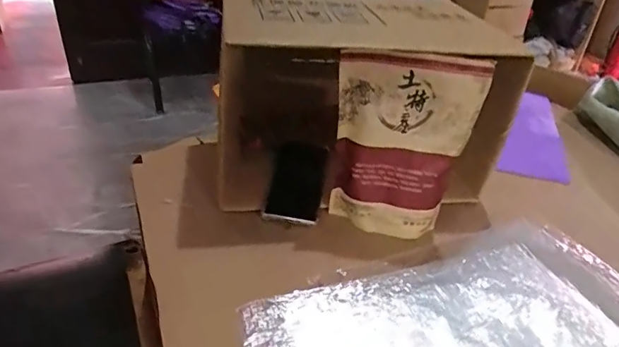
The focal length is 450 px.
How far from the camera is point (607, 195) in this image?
109.7 cm

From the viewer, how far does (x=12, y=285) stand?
80.6 cm

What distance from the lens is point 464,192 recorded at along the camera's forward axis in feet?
2.22

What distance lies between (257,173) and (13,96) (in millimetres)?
1655

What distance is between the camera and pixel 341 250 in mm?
630

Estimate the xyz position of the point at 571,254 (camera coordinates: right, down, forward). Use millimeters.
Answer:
(355, 110, 608)

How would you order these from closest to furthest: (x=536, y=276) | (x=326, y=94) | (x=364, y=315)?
(x=364, y=315)
(x=536, y=276)
(x=326, y=94)

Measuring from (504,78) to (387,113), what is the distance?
169 millimetres

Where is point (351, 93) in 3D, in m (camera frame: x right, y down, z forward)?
(0.053, -0.100, 0.560)

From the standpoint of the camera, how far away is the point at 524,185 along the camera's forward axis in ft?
3.67

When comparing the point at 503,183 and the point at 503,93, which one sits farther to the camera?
the point at 503,183

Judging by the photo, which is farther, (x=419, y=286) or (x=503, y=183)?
(x=503, y=183)

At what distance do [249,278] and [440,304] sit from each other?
0.23 metres

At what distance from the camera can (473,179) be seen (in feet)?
2.20

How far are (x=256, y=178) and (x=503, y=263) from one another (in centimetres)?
39.5

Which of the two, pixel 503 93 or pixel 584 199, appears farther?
pixel 584 199

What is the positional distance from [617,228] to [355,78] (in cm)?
93.5

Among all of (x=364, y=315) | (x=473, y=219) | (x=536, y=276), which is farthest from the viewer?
(x=473, y=219)

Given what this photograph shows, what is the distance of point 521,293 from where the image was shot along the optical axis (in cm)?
52.4

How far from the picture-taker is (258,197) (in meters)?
0.77

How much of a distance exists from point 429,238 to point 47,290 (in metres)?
0.66

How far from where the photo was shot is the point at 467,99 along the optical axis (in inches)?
21.33

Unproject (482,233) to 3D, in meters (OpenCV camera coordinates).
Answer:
(0.249, 0.087, 0.646)
